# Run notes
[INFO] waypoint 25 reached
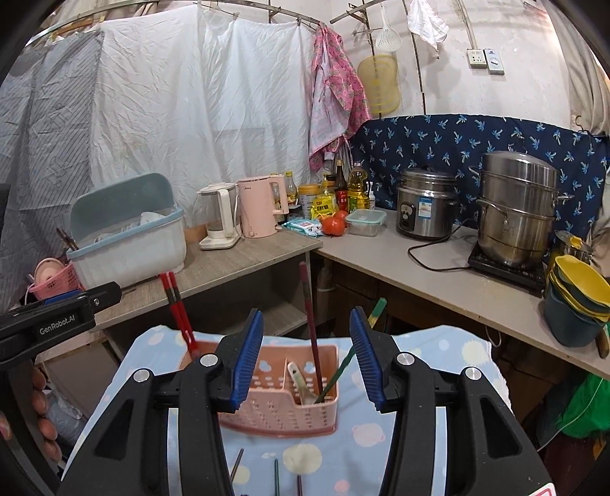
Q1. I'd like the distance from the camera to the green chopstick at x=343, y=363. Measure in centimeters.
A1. 25.0 centimeters.

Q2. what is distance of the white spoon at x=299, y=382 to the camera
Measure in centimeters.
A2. 27.1 centimeters.

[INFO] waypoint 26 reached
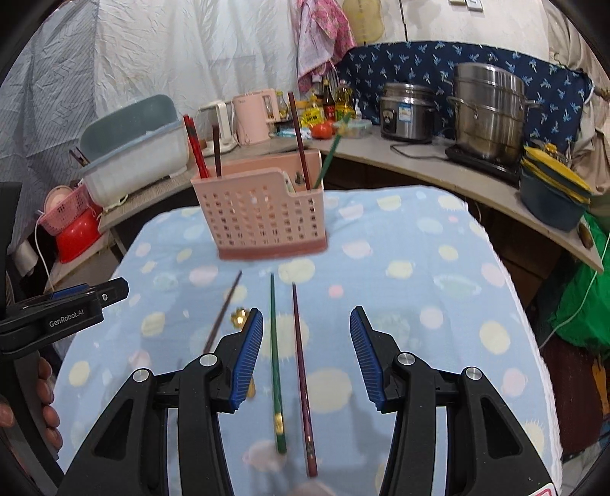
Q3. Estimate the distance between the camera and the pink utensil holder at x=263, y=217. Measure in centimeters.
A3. 33.2 centimeters.

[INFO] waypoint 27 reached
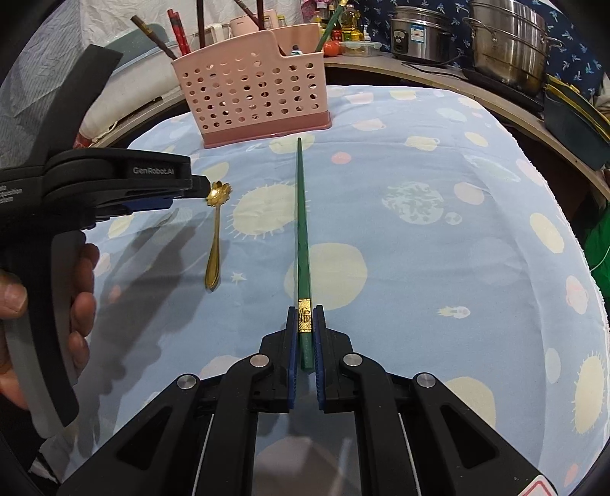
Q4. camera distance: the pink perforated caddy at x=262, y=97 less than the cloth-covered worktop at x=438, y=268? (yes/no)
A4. No.

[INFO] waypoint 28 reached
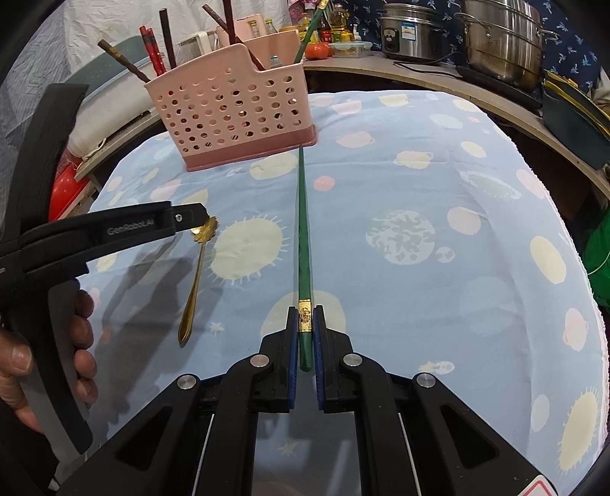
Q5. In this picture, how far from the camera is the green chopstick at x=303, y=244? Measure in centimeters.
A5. 16.4 centimeters.

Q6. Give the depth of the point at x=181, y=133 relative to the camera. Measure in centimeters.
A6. 24.2 centimeters.

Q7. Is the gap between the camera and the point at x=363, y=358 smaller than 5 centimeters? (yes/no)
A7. No.

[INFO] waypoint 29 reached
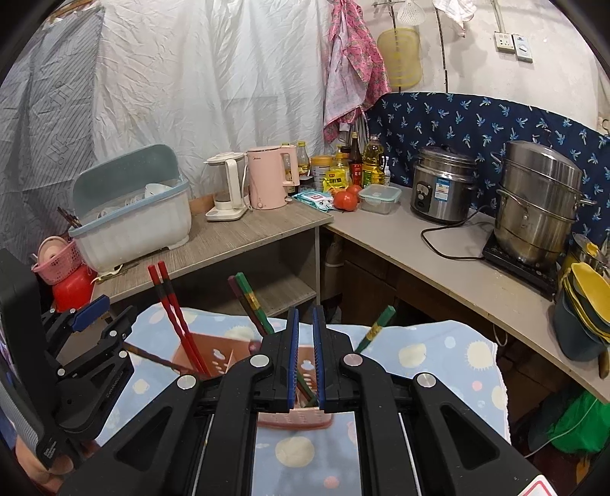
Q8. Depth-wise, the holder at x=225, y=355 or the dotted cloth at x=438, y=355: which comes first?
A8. The holder.

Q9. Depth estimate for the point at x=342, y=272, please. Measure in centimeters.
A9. 106.6 centimeters.

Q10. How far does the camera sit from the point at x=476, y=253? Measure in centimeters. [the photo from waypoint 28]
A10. 13.7 centimeters.

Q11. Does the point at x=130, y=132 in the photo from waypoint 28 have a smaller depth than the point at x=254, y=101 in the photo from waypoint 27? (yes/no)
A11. No.

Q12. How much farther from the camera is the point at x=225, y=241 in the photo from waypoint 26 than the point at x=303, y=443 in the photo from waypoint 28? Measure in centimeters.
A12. 27.1 centimeters.

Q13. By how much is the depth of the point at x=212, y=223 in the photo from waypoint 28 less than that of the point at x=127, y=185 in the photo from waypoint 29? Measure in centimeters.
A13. 41.6 centimeters.

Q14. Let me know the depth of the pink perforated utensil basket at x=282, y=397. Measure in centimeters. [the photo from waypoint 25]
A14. 21.1 centimeters.

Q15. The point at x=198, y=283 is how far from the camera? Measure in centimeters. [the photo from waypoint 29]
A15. 102.4 centimeters.

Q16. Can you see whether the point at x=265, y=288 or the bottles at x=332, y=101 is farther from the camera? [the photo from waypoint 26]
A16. The bottles at x=332, y=101.

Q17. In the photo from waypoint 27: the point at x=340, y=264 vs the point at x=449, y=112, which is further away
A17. The point at x=449, y=112.

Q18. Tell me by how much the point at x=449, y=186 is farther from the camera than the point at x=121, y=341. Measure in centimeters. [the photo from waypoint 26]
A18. 25.1 centimeters.

